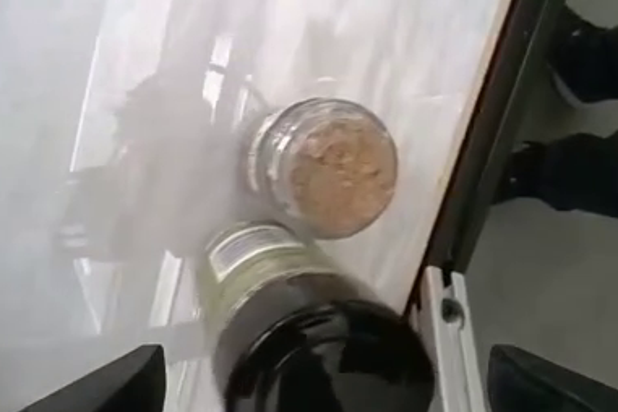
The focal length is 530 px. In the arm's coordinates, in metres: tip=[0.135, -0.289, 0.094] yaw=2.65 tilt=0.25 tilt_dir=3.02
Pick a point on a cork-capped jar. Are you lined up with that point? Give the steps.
Cork-capped jar: at (320, 143)
Going straight down, the gripper lands at: (332, 371)
Gap right in the image: about 0.009 m (measured parallel to the ground, though from here the point appears left of the landing spot)
Gap up in the image: about 0.046 m
Image right, in the arm's axes = (cos(yaw), sin(yaw)) = (cos(2.65), sin(2.65)) = (-0.882, 0.472)
Image up, in the arm's axes = (-sin(yaw), cos(yaw)) = (-0.472, -0.882)
Move = gap right * image right + gap up * image up = 0.009 * (-0.882, 0.472) + 0.046 * (-0.472, -0.882) = (-0.030, -0.036) m
New position = tip + move = (0.135, -0.289) + (-0.030, -0.036) = (0.105, -0.325) m
Distance to move = sqrt((-0.030)^2 + (-0.036)^2) = 0.047 m
Lined up (within 0.02 m)? 0.047 >= 0.02, so no
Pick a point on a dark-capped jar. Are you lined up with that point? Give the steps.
Dark-capped jar: at (320, 381)
Going straight down, the gripper lands at: (332, 371)
Gap right in the image: about -0.004 m
Gap up in the image: about 0.001 m
Image right, in the arm's axes = (cos(yaw), sin(yaw)) = (cos(2.65), sin(2.65)) = (-0.882, 0.472)
Image up, in the arm's axes = (-sin(yaw), cos(yaw)) = (-0.472, -0.882)
Move = gap right * image right + gap up * image up = -0.004 * (-0.882, 0.472) + 0.001 * (-0.472, -0.882) = (0.003, -0.003) m
New position = tip + move = (0.135, -0.289) + (0.003, -0.003) = (0.138, -0.292) m
Distance to move = sqrt(0.003^2 + (-0.003)^2) = 0.004 m
Lined up (within 0.02 m)? 0.004 < 0.02, so yes
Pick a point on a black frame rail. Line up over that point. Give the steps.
Black frame rail: at (471, 179)
Going straight down, the gripper lands at: (332, 371)
Gap right in the image: about 0.093 m
Gap up in the image: about 0.032 m
Image right, in the arm's axes = (cos(yaw), sin(yaw)) = (cos(2.65), sin(2.65)) = (-0.882, 0.472)
Image up, in the arm's axes = (-sin(yaw), cos(yaw)) = (-0.472, -0.882)
Move = gap right * image right + gap up * image up = 0.093 * (-0.882, 0.472) + 0.032 * (-0.472, -0.882) = (-0.097, 0.016) m
New position = tip + move = (0.135, -0.289) + (-0.097, 0.016) = (0.038, -0.273) m
Distance to move = sqrt((-0.097)^2 + 0.016^2) = 0.098 m
Lined up already (within 0.02 m)? 0.098 >= 0.02, so no
